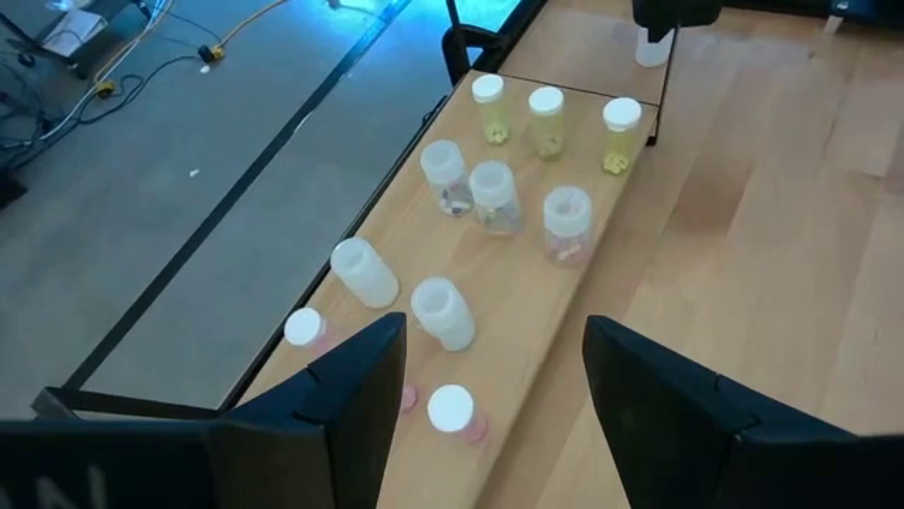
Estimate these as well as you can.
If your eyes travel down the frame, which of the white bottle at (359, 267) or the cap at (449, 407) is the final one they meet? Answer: The cap
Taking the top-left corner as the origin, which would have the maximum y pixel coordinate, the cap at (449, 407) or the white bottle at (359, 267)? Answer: The cap
